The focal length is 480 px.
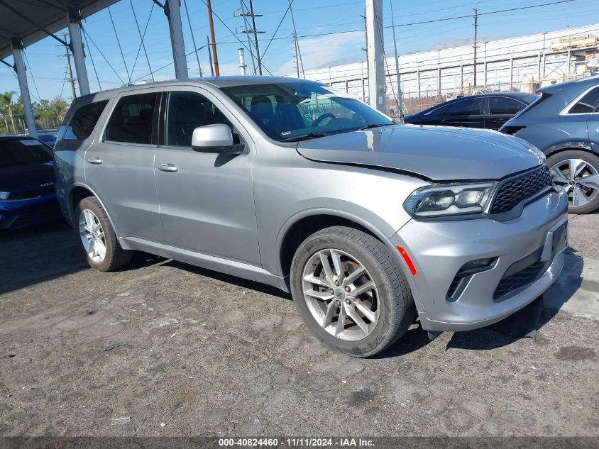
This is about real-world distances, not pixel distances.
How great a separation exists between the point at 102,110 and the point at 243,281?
221 cm

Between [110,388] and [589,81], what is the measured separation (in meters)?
6.11

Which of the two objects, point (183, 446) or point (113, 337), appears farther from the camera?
point (113, 337)

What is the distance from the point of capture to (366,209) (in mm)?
2652

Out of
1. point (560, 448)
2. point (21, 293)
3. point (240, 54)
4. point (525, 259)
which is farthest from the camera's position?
point (240, 54)

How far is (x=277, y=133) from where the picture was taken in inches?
133

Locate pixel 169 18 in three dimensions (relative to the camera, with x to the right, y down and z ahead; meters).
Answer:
(-3.23, -5.13, 11.99)

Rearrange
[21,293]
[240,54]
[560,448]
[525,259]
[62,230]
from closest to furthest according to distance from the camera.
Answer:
[560,448], [525,259], [21,293], [62,230], [240,54]

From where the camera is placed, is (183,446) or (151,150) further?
(151,150)

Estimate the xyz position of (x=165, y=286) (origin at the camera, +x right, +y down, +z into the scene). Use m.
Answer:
(-1.24, 0.58, 4.45)

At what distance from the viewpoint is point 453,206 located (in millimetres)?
2531

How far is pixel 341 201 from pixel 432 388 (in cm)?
114

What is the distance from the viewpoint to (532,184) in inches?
115

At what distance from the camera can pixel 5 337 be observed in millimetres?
3662

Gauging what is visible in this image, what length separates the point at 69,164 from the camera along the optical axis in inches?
196

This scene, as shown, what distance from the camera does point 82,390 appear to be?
112 inches

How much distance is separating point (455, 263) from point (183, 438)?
161cm

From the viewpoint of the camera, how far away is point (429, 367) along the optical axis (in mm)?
2806

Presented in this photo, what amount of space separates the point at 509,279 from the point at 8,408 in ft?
9.56

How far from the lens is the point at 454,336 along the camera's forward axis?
3.15m

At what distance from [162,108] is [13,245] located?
392 cm

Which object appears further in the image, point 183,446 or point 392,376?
point 392,376

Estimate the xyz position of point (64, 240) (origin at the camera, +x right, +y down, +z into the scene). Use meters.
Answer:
(-3.23, 0.22, 6.63)
